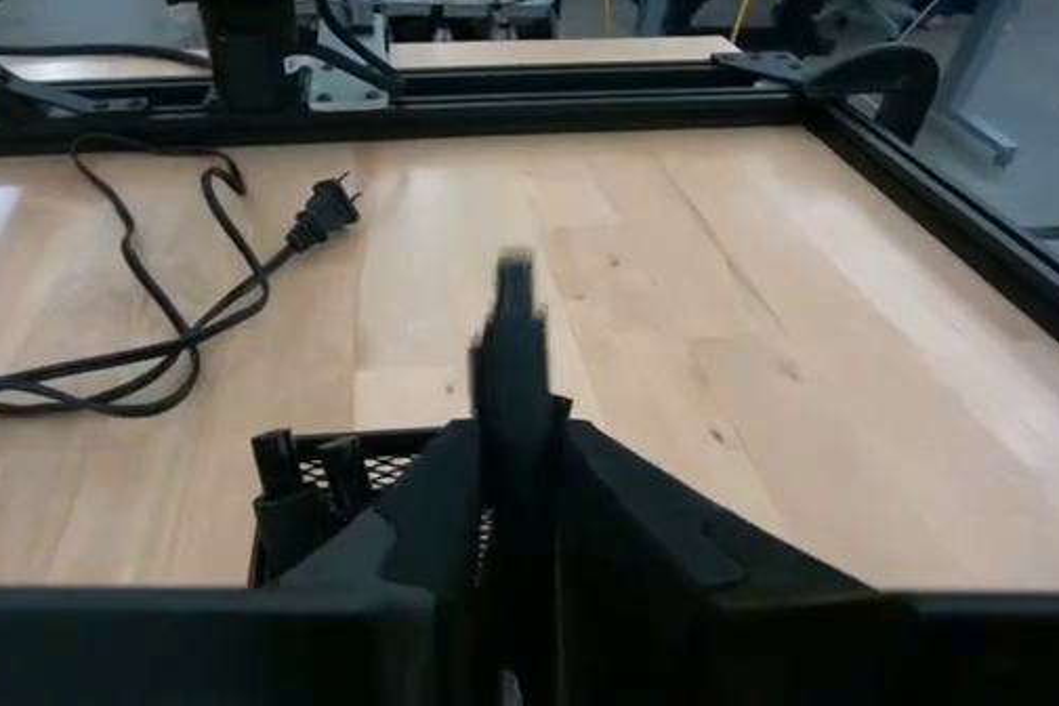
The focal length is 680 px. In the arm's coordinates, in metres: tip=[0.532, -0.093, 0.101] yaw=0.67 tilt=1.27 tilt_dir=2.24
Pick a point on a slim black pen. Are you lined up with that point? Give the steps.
Slim black pen: at (511, 339)
Spot straight below the gripper: (516, 448)
Offset right in the image ≈ -0.001 m
Offset up in the image ≈ 0.008 m
Image right, in the arm's axes = (cos(yaw), sin(yaw)) = (cos(0.67), sin(0.67)) = (0.784, 0.621)
Image up, in the arm's axes = (-sin(yaw), cos(yaw)) = (-0.621, 0.784)
Move = offset right × image right + offset up × image up = -0.001 × (0.784, 0.621) + 0.008 × (-0.621, 0.784) = (-0.006, 0.006) m
Goal = tip + move = (0.532, -0.093) + (-0.006, 0.006) = (0.526, -0.087) m
Distance to move = √((-0.006)² + 0.006²) = 0.008 m
Lined up (within 0.02 m)? 0.008 < 0.02, so yes
